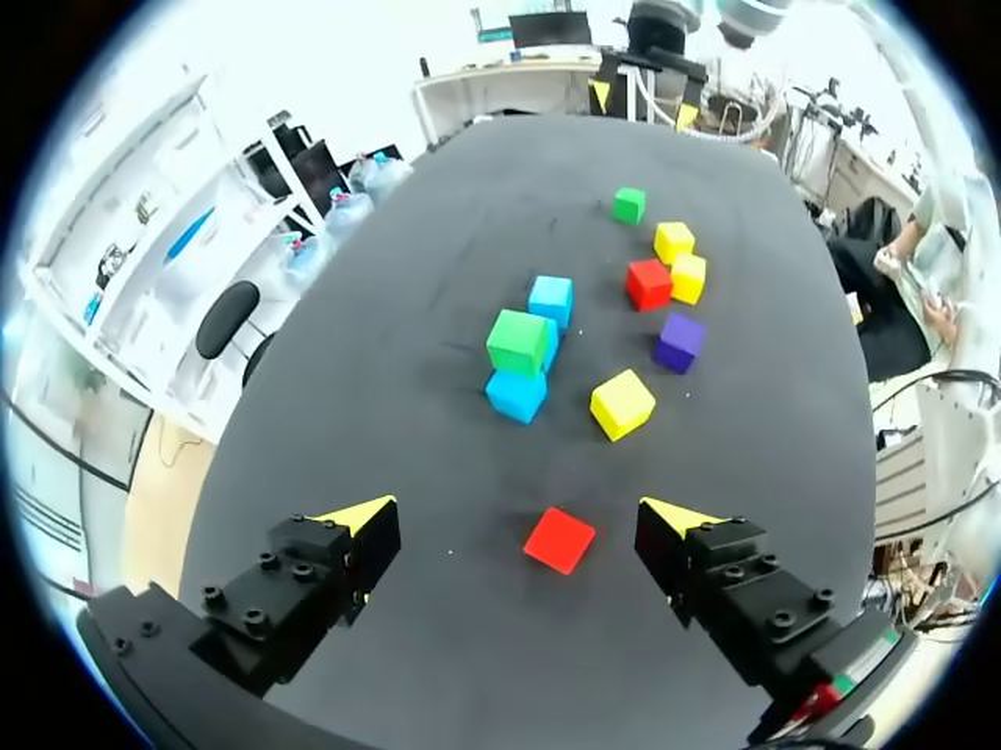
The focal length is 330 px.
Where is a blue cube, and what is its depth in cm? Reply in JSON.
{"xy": [551, 300], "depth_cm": 24.7}
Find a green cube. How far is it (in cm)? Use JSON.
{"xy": [520, 336], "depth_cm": 20.0}
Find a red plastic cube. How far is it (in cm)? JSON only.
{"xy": [557, 542], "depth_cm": 16.6}
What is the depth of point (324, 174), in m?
1.311
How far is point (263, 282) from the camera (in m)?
1.168
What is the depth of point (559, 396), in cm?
24.2
